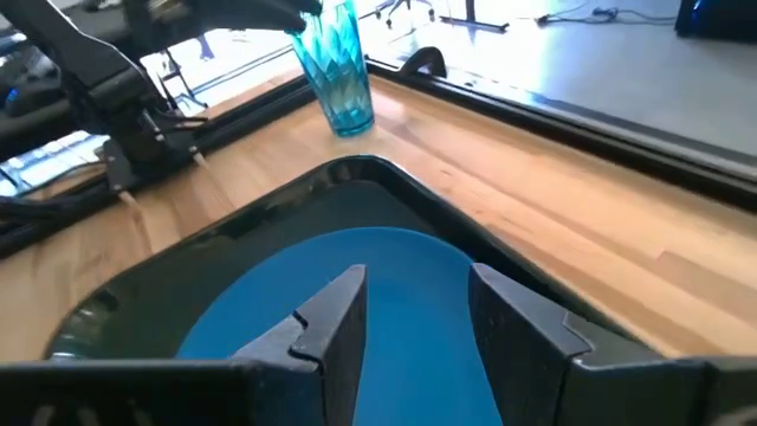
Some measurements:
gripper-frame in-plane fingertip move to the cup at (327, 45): Left by 8.0 cm, then up by 8.3 cm
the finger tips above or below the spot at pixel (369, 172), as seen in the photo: Below
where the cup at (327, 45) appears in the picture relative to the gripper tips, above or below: Above
